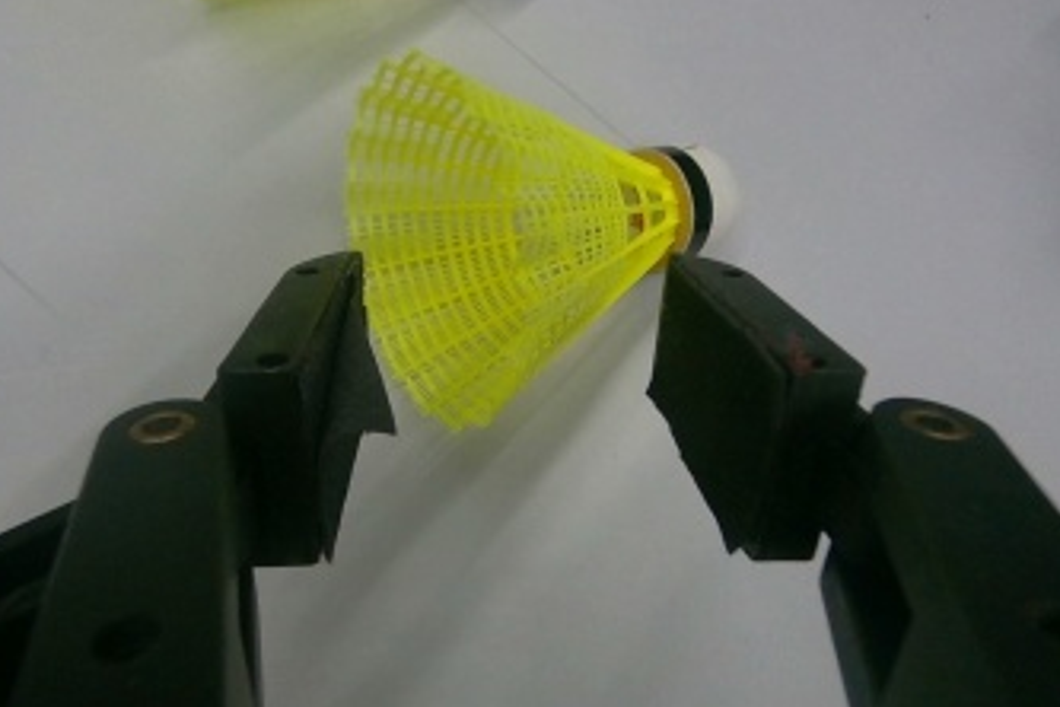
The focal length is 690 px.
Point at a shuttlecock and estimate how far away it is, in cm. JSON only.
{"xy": [514, 218], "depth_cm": 14.8}
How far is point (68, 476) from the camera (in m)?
0.132
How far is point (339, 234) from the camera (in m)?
0.154
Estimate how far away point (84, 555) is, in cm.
5.9
